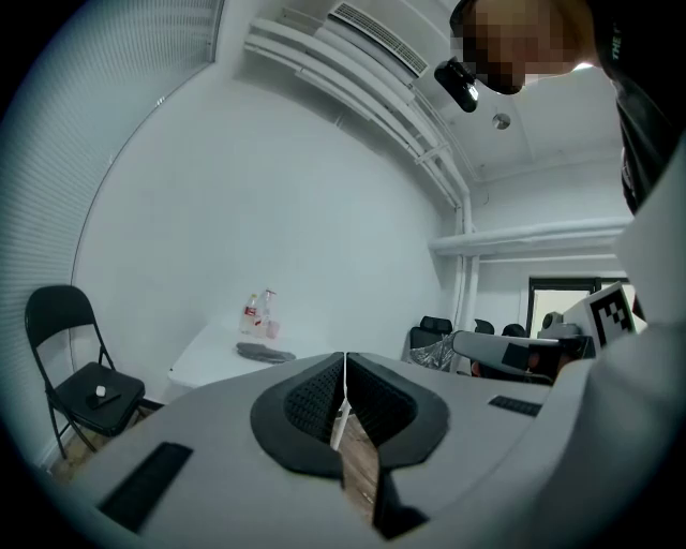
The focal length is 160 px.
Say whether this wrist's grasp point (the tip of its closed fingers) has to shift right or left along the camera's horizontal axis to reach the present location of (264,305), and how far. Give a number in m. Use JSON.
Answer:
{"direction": "left", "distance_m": 0.508}

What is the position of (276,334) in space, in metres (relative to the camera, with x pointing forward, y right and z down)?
(0.941, -0.434, 0.387)

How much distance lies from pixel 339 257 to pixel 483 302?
72.04 inches

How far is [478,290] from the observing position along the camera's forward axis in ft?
5.54

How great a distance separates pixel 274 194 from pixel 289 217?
7.45 inches

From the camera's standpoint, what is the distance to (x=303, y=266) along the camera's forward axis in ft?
3.61

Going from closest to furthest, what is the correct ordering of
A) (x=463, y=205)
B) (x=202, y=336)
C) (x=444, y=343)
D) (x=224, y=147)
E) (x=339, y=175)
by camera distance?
(x=202, y=336) < (x=224, y=147) < (x=339, y=175) < (x=444, y=343) < (x=463, y=205)

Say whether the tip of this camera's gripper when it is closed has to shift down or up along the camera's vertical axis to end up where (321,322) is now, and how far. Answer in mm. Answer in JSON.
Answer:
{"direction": "down", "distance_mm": 313}

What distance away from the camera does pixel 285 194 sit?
103.0cm

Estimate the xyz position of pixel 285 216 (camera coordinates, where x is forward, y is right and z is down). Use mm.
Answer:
(1033, -402, -388)

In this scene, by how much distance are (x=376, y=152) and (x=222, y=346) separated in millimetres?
2131

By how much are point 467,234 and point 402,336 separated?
4.598 feet

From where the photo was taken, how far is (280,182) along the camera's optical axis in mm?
1008

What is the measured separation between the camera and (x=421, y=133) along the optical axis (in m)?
1.23

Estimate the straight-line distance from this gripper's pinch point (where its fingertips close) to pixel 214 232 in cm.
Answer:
107.2

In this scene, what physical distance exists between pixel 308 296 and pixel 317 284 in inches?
4.34

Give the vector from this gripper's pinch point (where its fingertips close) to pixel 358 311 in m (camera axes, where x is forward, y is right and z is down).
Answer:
(1.240, 0.110, 0.277)

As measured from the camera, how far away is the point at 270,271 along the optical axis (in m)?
0.98

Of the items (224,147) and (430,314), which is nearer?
(224,147)

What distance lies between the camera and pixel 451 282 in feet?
6.98

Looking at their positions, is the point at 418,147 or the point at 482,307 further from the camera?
the point at 482,307

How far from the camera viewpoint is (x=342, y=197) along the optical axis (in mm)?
1284

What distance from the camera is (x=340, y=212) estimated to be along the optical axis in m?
1.27

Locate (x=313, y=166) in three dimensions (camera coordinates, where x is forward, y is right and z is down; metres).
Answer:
(1.141, -0.248, -0.846)

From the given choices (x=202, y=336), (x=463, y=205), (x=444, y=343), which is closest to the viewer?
(x=202, y=336)

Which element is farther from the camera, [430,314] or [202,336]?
[430,314]

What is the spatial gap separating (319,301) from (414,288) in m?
1.18
